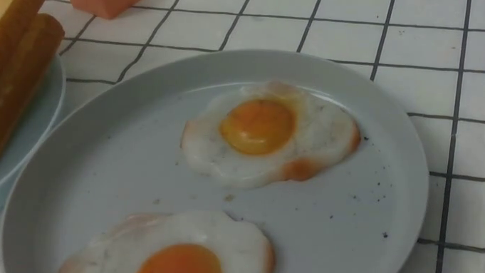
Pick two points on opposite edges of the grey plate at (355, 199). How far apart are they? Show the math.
Real size ~ 18.1 cm
Edges: (5, 210), (425, 210)
Apparent size = 425 - 5 = 420 px
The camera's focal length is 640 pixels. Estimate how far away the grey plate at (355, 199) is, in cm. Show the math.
Distance from the camera = focal length * real size / apparent size = 640 * 18.1 / 420 = 27.6 cm
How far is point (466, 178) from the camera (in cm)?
30.0
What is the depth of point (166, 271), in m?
0.26
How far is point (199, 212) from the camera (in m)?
0.29
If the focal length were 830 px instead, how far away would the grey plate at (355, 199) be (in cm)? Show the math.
Distance from the camera = focal length * real size / apparent size = 830 * 18.1 / 420 = 35.8 cm
